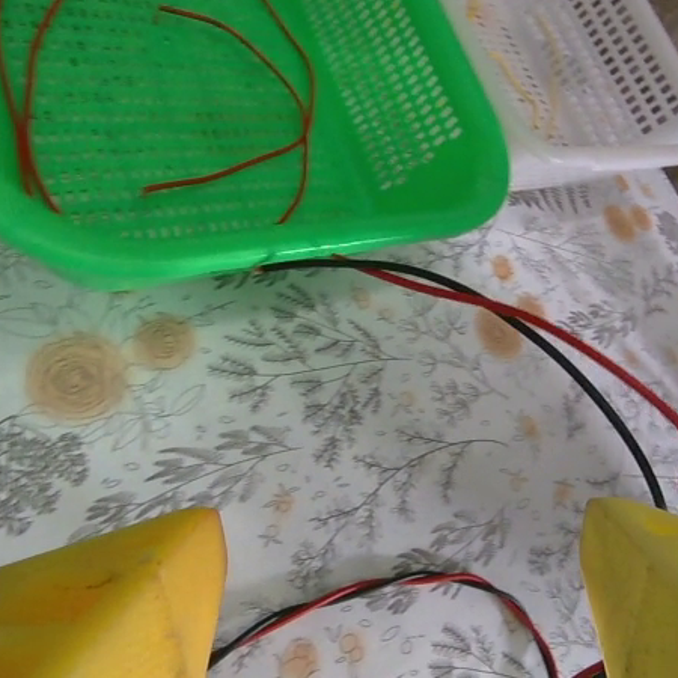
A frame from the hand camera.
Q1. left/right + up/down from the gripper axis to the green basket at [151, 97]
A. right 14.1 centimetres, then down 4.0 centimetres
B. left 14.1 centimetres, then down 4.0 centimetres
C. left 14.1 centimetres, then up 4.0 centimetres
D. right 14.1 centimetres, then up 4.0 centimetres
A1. C.

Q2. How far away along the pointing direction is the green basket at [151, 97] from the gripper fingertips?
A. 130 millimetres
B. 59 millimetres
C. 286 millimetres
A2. C.

